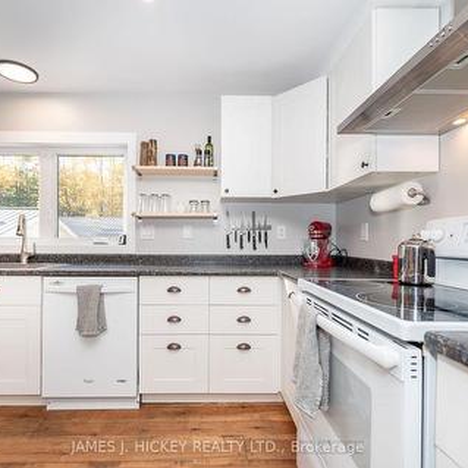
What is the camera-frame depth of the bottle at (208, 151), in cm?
260.7
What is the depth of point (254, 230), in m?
2.76
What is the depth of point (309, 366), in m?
1.17
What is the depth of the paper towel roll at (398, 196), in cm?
168.9
